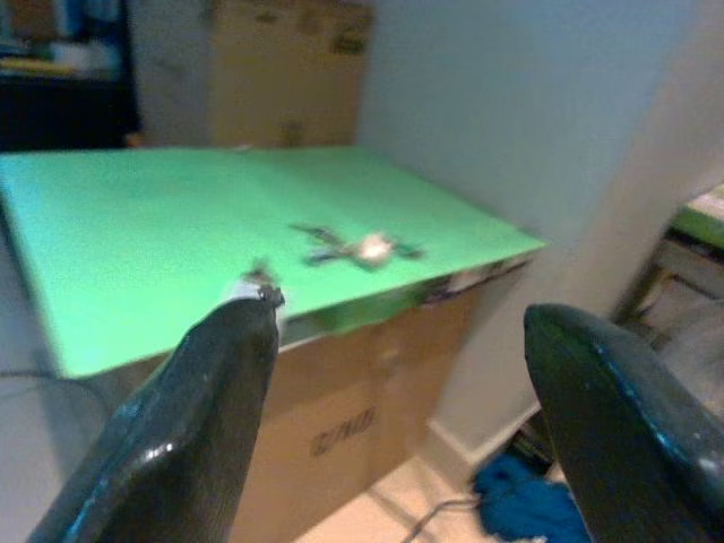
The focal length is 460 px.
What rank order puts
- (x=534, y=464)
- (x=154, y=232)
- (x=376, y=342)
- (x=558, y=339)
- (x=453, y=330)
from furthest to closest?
(x=534, y=464) → (x=453, y=330) → (x=376, y=342) → (x=154, y=232) → (x=558, y=339)

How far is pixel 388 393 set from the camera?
2.440ft

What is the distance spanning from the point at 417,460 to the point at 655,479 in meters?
0.99

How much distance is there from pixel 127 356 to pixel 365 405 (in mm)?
437

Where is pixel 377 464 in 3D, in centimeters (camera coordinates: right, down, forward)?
(1.6, 36.3, 87.2)

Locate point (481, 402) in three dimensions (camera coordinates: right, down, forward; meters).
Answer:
(0.215, 0.243, 0.871)

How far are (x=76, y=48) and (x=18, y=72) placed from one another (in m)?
0.13

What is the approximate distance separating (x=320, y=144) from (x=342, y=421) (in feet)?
1.75

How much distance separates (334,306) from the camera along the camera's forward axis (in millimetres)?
442

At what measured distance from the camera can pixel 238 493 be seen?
0.260ft

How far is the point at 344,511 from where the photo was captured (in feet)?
2.79

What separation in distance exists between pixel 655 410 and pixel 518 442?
1.01m

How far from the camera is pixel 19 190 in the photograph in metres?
0.52

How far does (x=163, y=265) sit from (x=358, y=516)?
25.20 inches

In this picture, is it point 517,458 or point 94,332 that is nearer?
point 94,332

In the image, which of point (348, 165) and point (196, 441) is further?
point (348, 165)

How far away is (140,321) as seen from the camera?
367 millimetres

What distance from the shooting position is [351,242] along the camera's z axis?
0.55 meters

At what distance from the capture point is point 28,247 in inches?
16.86

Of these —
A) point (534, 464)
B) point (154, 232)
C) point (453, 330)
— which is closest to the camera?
point (154, 232)

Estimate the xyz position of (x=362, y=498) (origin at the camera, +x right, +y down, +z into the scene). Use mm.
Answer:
(-12, 432, 879)

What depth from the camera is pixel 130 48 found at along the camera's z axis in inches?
37.34

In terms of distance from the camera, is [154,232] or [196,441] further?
[154,232]
